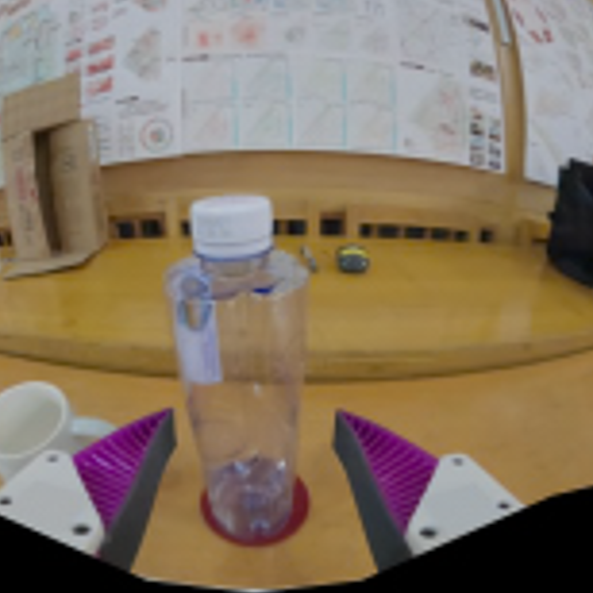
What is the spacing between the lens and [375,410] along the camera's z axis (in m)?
0.345

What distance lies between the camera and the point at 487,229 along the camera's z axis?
2.698ft

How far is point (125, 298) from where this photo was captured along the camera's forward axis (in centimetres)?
45.9

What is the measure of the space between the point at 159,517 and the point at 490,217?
3.185 feet

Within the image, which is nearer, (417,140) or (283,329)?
(283,329)

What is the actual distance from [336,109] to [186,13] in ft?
1.435

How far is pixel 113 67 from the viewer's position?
0.584m

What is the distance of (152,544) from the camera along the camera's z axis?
0.612ft

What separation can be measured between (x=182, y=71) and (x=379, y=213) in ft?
1.897

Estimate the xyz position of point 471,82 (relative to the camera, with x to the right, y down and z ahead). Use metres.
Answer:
(0.475, -0.536, 0.641)

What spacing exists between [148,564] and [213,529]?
2.46 inches

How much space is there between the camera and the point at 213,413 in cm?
14.4

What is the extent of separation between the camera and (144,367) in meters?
0.366

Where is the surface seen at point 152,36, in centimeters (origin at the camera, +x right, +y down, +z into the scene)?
(-32.0, -62.1, 56.2)

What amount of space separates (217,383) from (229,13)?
2.674 feet

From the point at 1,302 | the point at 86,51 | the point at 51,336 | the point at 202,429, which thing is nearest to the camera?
the point at 202,429

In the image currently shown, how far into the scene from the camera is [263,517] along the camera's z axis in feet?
0.626

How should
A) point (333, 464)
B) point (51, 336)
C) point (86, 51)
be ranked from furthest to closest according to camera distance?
point (86, 51), point (51, 336), point (333, 464)

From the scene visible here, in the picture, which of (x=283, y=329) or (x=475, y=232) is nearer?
(x=283, y=329)

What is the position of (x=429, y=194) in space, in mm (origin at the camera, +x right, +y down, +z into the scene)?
(343, -253, 781)

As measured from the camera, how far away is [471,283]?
0.551 metres

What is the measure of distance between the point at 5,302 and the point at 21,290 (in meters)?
0.049

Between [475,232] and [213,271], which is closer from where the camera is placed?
[213,271]
